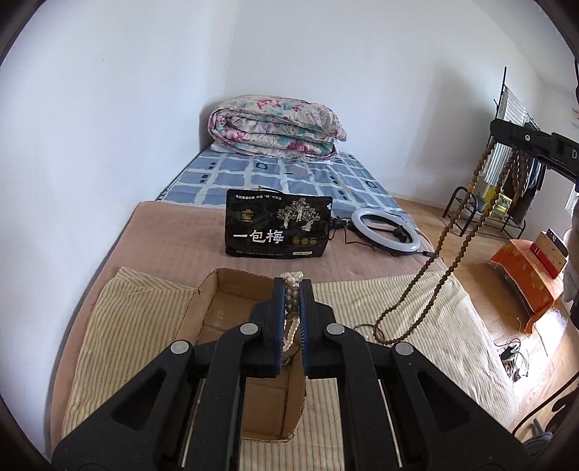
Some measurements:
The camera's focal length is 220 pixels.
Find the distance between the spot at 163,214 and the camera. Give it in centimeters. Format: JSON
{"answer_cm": 54.6}
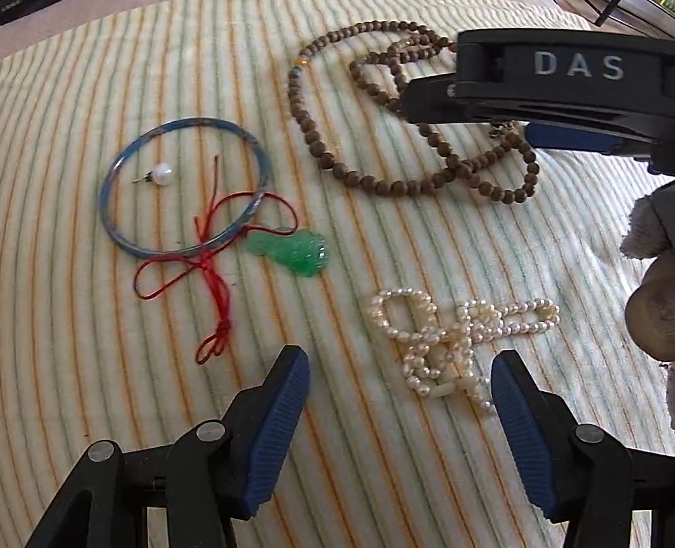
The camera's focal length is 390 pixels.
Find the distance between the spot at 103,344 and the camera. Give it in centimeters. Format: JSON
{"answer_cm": 11.6}
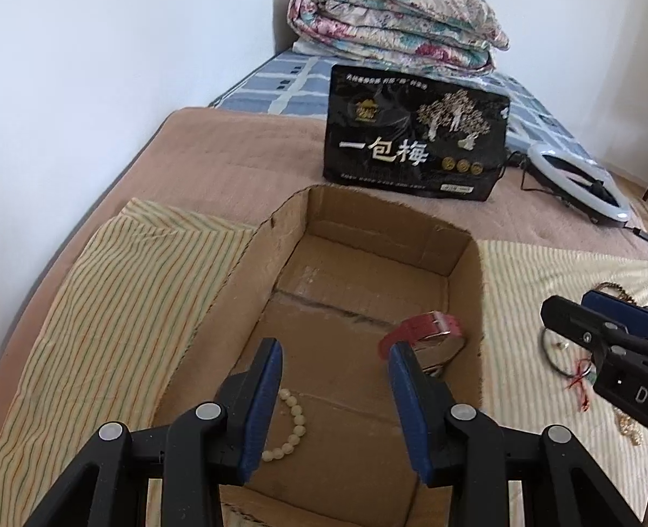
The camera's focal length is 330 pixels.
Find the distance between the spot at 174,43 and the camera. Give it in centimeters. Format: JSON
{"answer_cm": 44.4}
